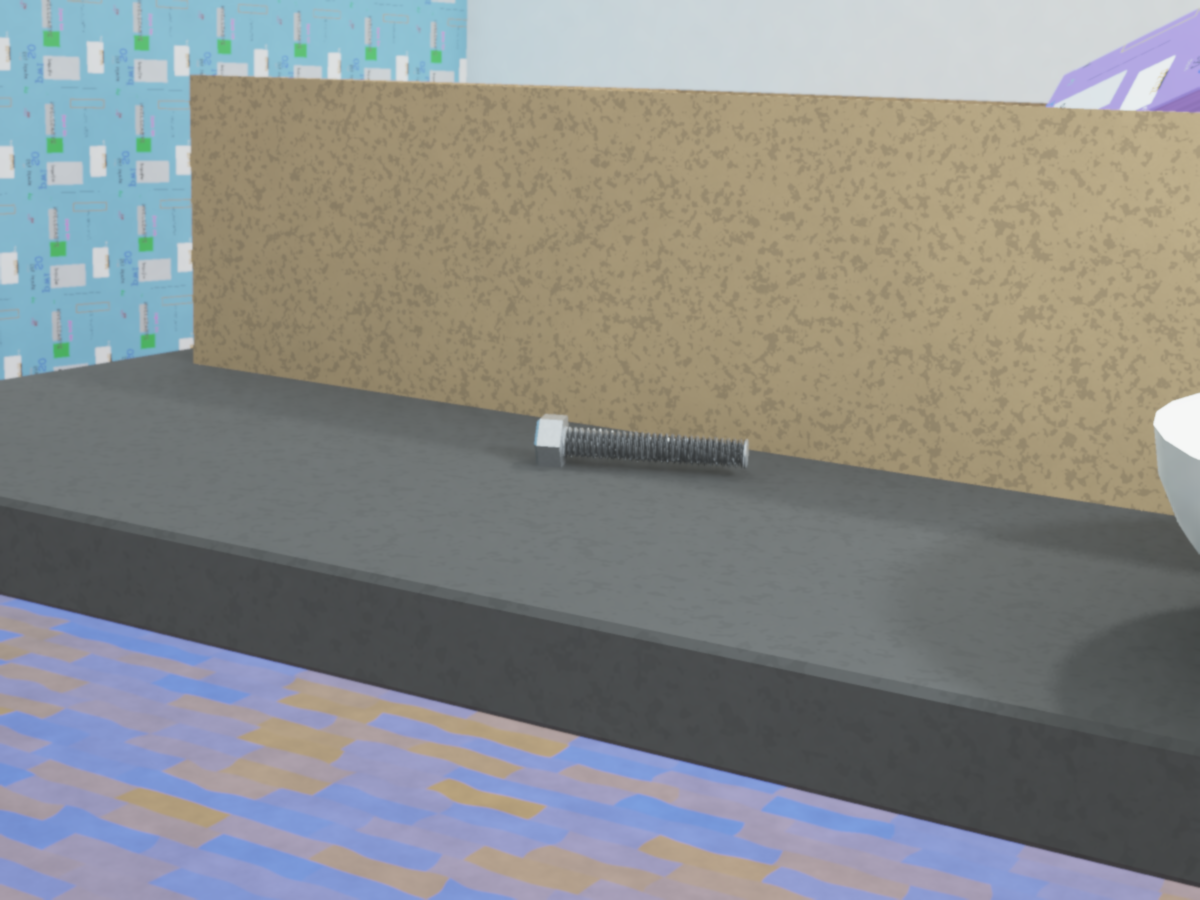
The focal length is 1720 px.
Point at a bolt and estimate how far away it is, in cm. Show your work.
Pixel: (630, 446)
Edges: (535, 439), (747, 453)
Span in the image = sqrt((747 - 535)^2 + (453 - 439)^2) = 212 px
Physical span ≈ 6.8 cm
Depth = focal length * physical span / span in the image = 1720 * 6.8 / 212 = 55.2 cm
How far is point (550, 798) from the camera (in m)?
2.166
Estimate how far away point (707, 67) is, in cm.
401.2
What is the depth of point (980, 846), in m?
2.072
